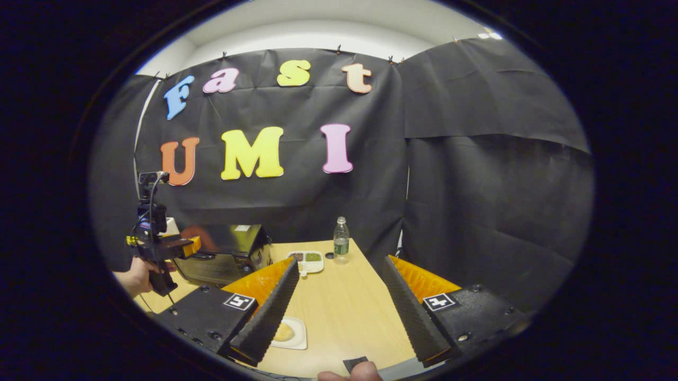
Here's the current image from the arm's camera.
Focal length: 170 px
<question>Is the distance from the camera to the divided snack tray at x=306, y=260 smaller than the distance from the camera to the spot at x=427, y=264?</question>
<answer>yes</answer>
